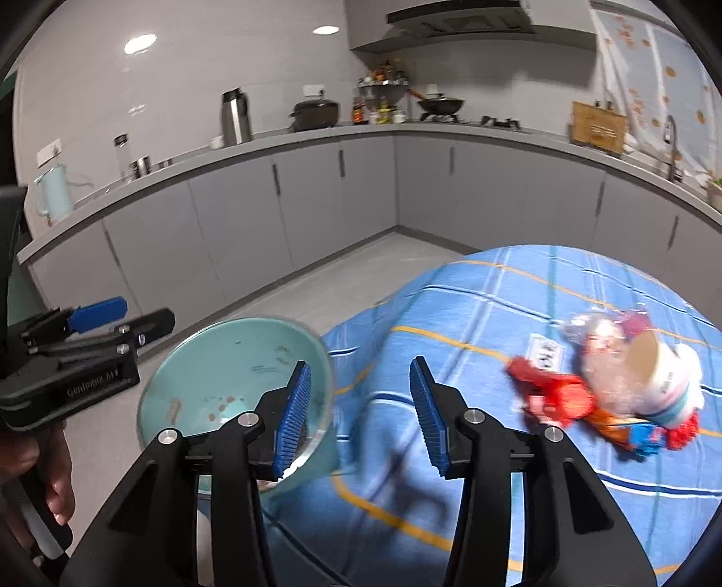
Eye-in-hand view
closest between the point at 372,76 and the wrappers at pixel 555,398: the wrappers at pixel 555,398
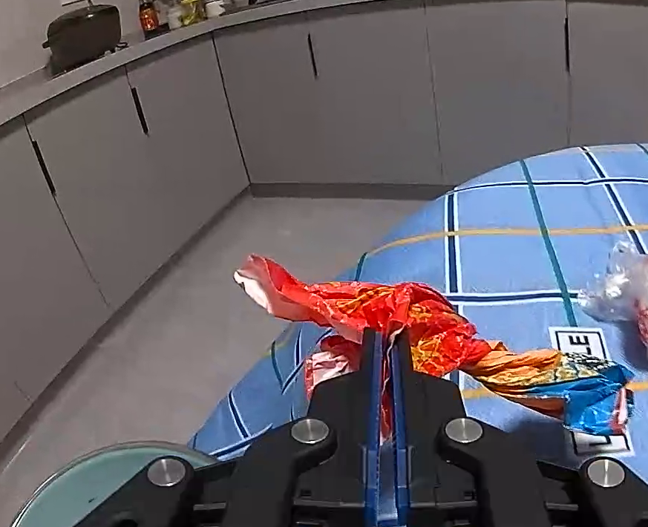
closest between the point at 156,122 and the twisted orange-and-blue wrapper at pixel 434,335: the twisted orange-and-blue wrapper at pixel 434,335
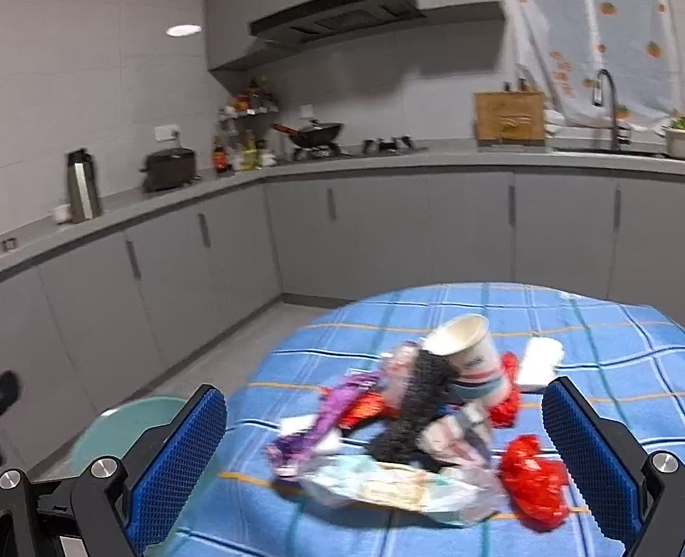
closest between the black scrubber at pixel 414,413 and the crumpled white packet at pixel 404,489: the crumpled white packet
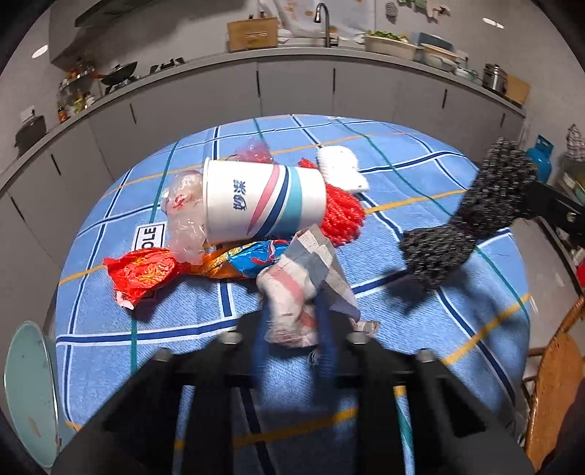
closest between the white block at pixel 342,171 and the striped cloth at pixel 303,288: the striped cloth
